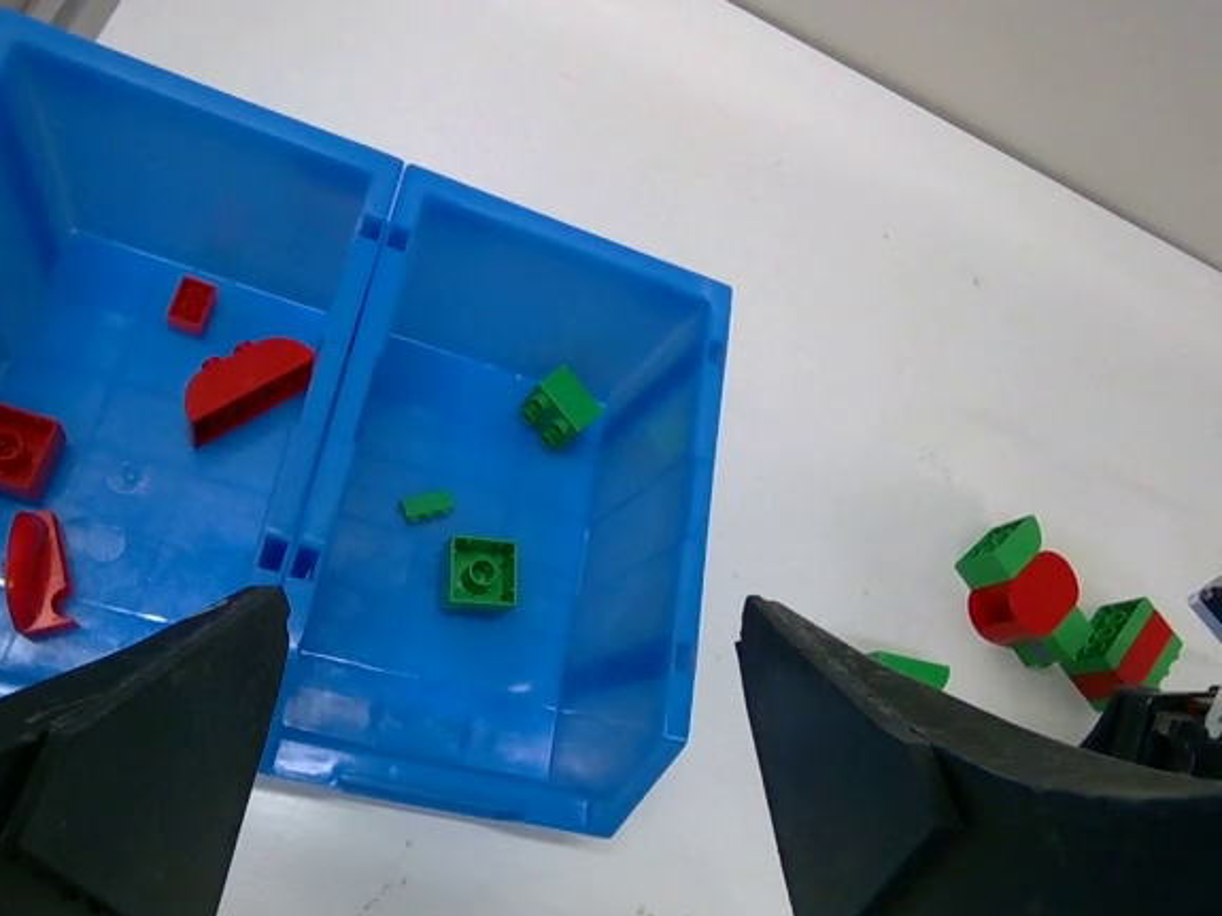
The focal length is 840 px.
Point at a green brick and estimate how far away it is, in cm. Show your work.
Location: (1006, 547)
Edge pixels: (969, 586), (1036, 518)
Span in the image = sqrt((1036 - 969)^2 + (586 - 518)^2) = 95 px
True span ≈ 5.8 cm
Depth = focal length * true span / span in the image = 840 * 5.8 / 95 = 51.3 cm
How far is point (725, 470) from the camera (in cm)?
48.1
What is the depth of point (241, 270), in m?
0.399
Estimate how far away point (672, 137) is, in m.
0.545
